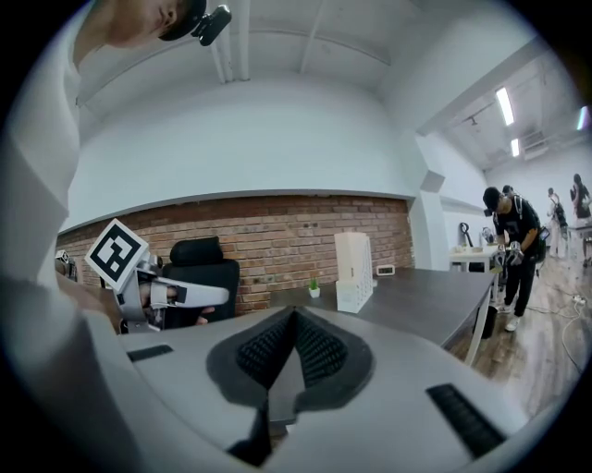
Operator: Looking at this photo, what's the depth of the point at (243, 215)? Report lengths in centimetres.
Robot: 93.1 cm.
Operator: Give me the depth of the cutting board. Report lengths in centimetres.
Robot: The camera can't see the cutting board from here.
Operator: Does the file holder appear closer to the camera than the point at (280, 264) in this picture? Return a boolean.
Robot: true
